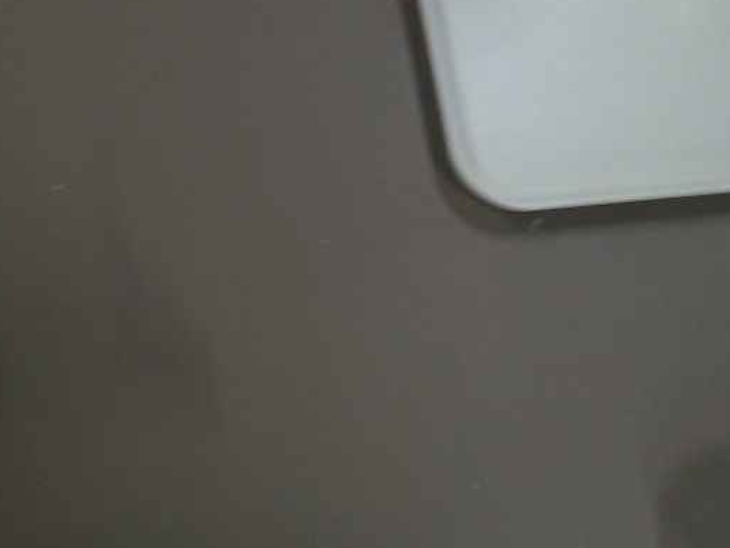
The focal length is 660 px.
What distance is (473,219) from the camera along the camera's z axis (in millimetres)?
318

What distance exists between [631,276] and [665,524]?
120 mm

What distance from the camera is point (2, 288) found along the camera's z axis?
0.281 meters

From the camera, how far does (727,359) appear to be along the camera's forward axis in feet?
1.076

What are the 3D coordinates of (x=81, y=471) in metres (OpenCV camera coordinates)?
(-0.120, 0.083, 0.275)

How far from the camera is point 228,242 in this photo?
0.298 metres

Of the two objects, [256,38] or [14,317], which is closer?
[14,317]

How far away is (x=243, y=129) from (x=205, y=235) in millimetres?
53

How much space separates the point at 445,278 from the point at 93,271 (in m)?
0.159

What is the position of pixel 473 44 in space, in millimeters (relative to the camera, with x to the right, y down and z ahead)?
(54, -114, 330)

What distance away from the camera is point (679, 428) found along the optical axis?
319 millimetres

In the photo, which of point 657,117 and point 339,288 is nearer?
point 339,288

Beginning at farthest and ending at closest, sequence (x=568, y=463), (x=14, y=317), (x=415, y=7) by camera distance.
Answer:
(x=415, y=7) > (x=568, y=463) > (x=14, y=317)

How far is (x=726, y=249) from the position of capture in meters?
0.337

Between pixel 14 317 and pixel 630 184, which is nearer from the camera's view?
pixel 14 317

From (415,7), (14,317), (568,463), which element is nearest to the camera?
(14,317)

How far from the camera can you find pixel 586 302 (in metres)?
0.321

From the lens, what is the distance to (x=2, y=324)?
27.9 centimetres

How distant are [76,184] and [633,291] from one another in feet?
0.876

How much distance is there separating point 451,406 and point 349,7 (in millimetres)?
198

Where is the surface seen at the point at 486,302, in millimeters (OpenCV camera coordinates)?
(58, 14, 313)

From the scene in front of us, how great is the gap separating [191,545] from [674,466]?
8.98 inches

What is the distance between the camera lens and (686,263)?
13.08 inches
